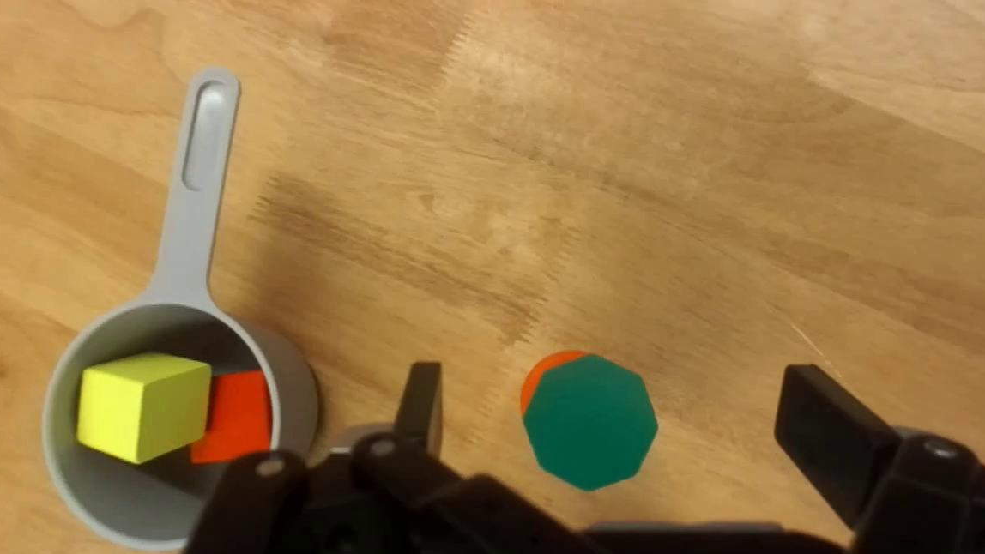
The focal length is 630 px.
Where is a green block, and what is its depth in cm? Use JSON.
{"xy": [591, 423], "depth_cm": 18.2}
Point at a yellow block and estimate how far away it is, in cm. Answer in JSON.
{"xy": [142, 406], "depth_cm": 21.6}
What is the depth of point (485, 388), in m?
0.268
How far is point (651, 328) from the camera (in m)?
0.263
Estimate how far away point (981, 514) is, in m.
0.110
